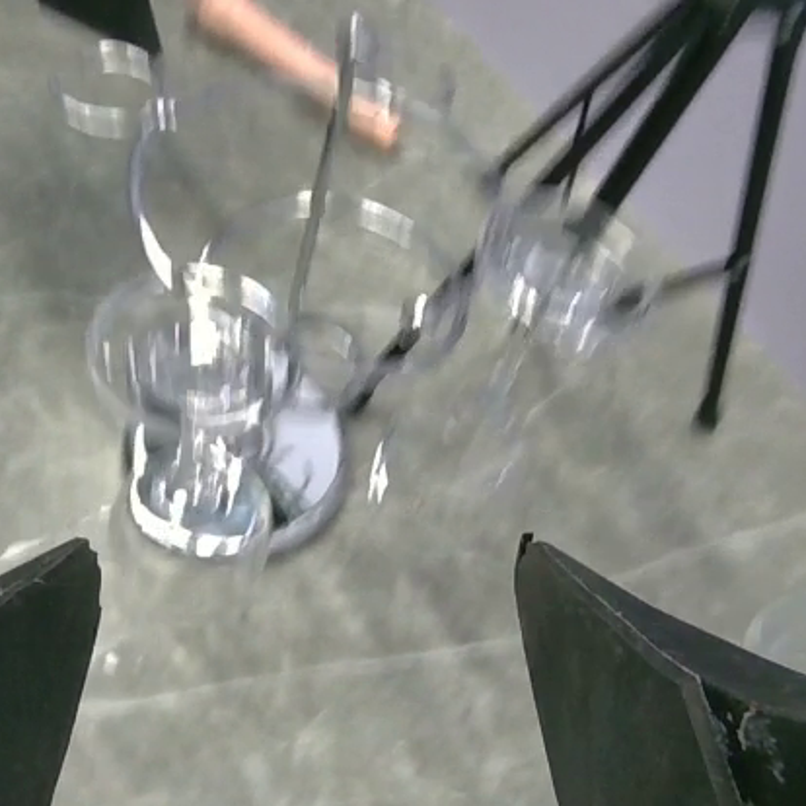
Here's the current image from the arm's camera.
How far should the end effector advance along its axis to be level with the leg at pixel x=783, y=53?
30.4 centimeters
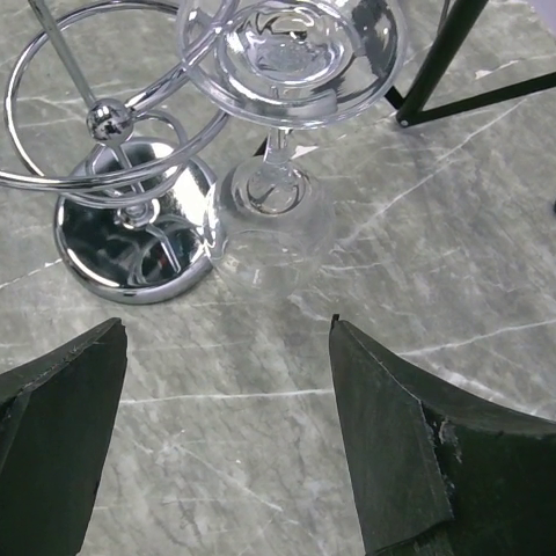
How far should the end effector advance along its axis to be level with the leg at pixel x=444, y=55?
25.1 centimeters
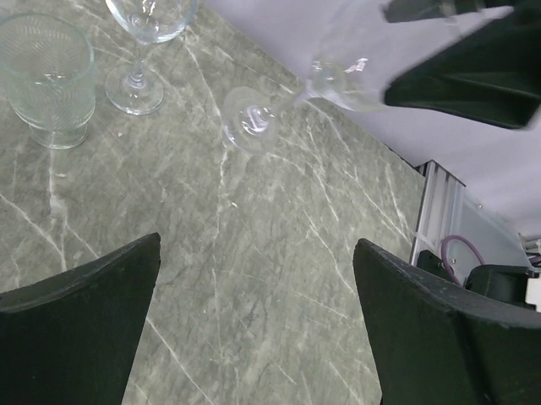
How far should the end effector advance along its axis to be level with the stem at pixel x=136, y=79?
28.9 centimeters
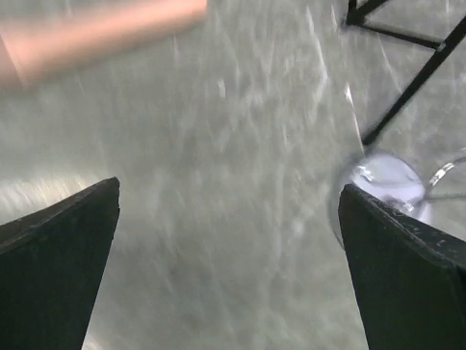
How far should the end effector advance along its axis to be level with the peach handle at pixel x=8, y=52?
17.6 centimeters
